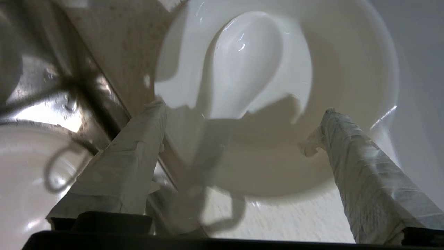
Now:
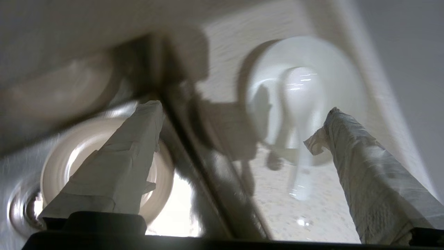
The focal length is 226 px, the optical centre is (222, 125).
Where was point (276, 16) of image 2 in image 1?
out of view
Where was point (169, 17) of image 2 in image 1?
out of view
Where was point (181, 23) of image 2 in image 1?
out of view
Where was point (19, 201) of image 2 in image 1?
out of view
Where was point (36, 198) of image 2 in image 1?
out of view
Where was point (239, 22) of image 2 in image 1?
out of view
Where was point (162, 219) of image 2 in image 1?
hidden
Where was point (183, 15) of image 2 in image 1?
out of view
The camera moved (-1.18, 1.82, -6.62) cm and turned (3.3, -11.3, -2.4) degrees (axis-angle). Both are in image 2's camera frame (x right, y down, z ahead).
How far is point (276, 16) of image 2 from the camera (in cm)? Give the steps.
In image 1: out of view, so can't triangulate
Depth ≈ 25.5 cm
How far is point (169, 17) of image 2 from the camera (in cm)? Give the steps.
In image 1: out of view, so can't triangulate
Depth ≈ 23.0 cm
